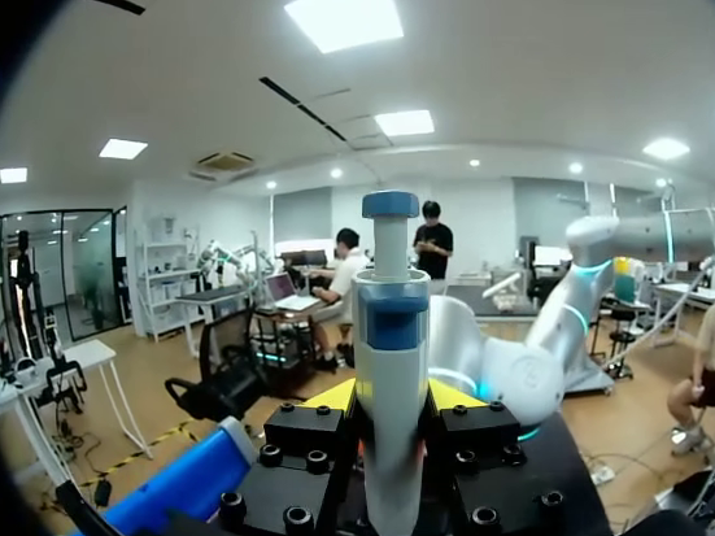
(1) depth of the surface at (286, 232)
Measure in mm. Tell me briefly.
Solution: Looking through the camera, the surface at (286, 232) is about 6193 mm away.
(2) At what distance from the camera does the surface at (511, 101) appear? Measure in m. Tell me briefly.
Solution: The depth of the surface at (511, 101) is 2.069 m.
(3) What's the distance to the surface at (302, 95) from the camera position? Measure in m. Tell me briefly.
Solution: In this image, the depth of the surface at (302, 95) is roughly 2.165 m.
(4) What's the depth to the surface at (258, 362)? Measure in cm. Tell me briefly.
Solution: The distance from the camera to the surface at (258, 362) is 146.2 cm.
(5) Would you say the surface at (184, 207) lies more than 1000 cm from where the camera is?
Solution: no
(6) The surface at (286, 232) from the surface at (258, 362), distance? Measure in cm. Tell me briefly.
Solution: Between the surface at (286, 232) and the surface at (258, 362), the distance is 503.4 cm.
